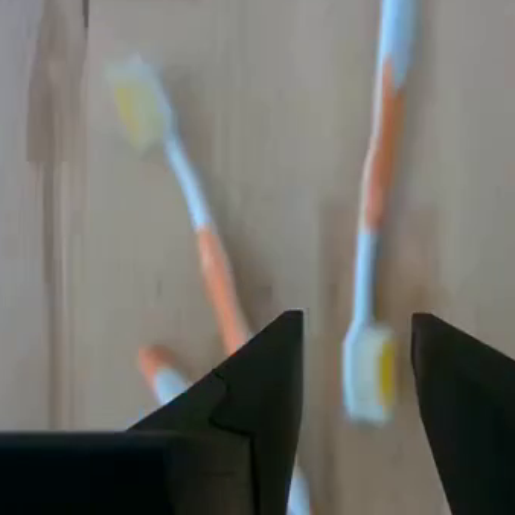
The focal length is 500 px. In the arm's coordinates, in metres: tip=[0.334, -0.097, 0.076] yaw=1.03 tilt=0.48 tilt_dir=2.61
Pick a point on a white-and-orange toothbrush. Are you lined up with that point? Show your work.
White-and-orange toothbrush: pixel (367, 355)
Spot straight below the gripper: (344, 324)
Gap right in the image ≈ 0.007 m
Gap up in the image ≈ -0.010 m
Image right, in the arm's axes = (cos(yaw), sin(yaw)) = (cos(1.03), sin(1.03)) = (0.515, 0.857)
Image up, in the arm's axes = (-sin(yaw), cos(yaw)) = (-0.857, 0.515)
Move = gap right × image right + gap up × image up = 0.007 × (0.515, 0.857) + (-0.010) × (-0.857, 0.515) = (0.012, 0.001) m
New position = tip + move = (0.334, -0.097) + (0.012, 0.001) = (0.346, -0.096) m
Length of the move = √(0.012² + 0.001²) = 0.012 m
Lined up (within 0.02 m)? 0.012 < 0.02, so yes
